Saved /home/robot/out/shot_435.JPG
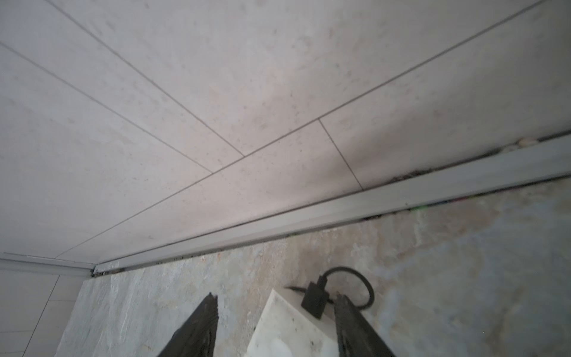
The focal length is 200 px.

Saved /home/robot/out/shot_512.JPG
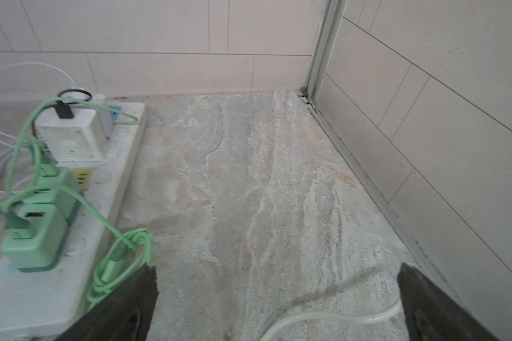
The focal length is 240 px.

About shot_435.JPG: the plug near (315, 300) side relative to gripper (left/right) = right
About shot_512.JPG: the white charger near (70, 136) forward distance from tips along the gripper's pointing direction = 0.21 m
